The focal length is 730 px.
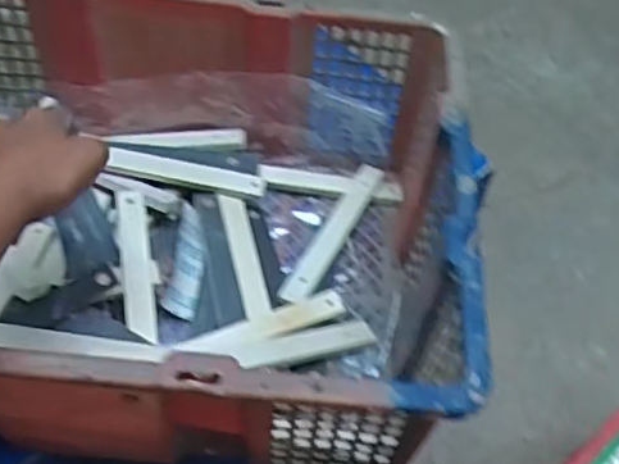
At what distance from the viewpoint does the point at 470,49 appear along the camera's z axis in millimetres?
1276

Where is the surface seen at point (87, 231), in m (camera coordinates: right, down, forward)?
(-0.180, -0.001, 0.602)

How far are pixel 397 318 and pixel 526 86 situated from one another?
81.3 centimetres

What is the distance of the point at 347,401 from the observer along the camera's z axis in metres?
0.378

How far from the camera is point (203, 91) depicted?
66.4 cm

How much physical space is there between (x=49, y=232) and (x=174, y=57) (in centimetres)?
18.4

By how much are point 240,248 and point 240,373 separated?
239 mm

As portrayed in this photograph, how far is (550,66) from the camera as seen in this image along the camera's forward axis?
4.242 feet

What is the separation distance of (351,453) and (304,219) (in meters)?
0.243

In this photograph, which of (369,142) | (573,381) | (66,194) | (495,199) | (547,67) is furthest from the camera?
(547,67)

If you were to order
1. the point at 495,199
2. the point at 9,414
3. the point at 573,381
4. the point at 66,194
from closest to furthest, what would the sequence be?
the point at 66,194 → the point at 9,414 → the point at 573,381 → the point at 495,199

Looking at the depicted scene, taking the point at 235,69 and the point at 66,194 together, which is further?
the point at 235,69

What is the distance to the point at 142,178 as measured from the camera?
0.633 m

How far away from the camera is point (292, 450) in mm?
478

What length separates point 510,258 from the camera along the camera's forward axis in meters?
1.026

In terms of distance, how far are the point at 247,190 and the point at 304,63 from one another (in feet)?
0.391

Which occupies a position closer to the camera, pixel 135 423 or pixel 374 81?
pixel 135 423

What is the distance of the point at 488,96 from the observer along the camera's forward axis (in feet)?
4.032

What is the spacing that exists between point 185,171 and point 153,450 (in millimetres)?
249

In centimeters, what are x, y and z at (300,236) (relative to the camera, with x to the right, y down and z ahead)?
(-0.8, 0.4, 65.0)

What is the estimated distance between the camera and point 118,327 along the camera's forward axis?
0.539 meters

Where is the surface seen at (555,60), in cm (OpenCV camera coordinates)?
(44.1, -30.7, 129.6)

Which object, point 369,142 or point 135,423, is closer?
point 135,423
